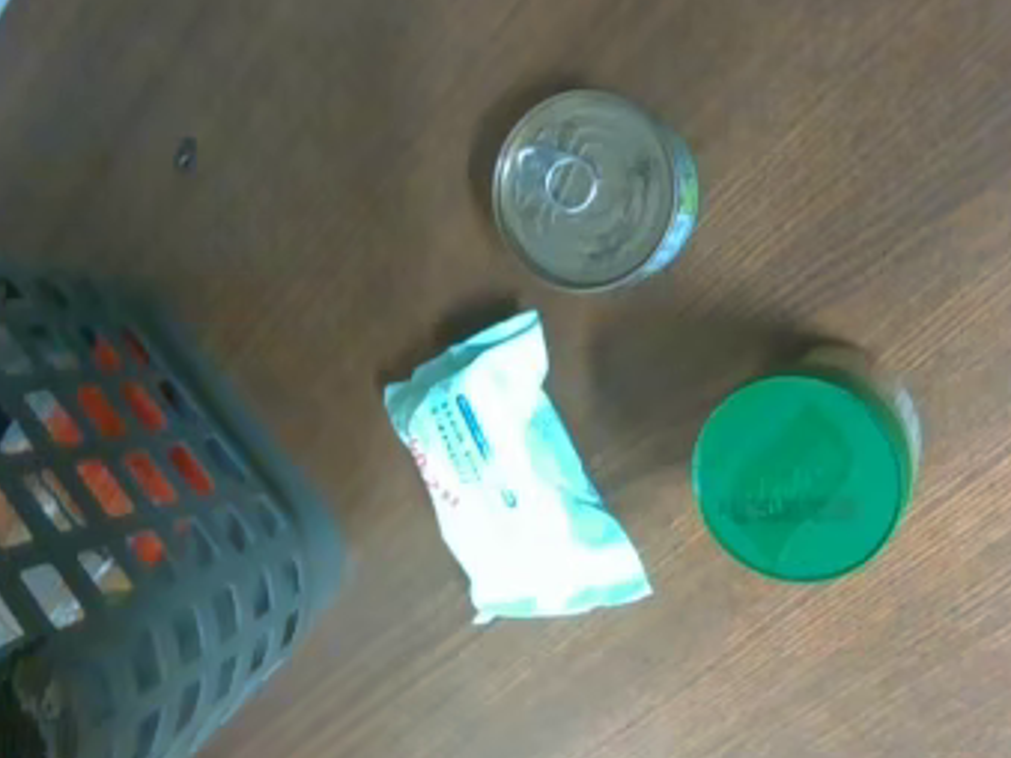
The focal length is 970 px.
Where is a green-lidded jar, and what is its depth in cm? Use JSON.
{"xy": [806, 455], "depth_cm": 29.6}
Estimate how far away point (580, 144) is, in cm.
36.7
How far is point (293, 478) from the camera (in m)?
0.468
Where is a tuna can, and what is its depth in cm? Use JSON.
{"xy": [594, 174], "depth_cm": 36.7}
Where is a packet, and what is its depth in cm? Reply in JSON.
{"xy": [535, 538], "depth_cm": 38.3}
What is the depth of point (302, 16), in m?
0.448
